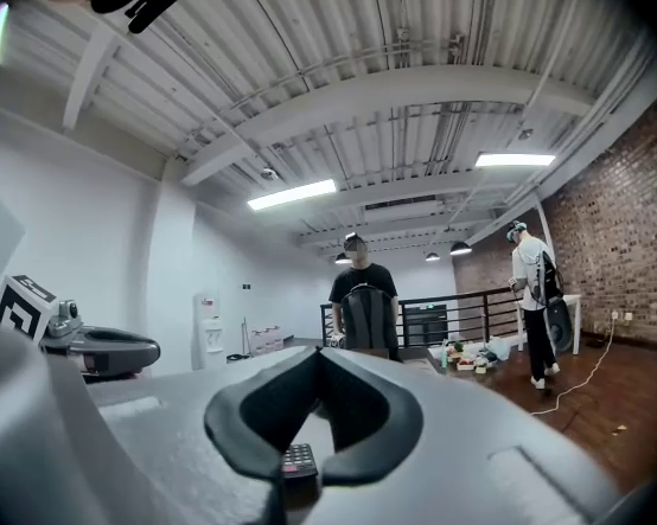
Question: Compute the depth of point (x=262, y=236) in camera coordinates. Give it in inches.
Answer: 145

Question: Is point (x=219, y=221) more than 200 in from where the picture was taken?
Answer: no

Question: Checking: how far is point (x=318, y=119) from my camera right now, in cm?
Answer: 129

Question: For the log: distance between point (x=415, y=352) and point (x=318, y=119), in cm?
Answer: 188

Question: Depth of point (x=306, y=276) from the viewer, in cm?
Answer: 533

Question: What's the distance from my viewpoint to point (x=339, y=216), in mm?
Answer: 4082

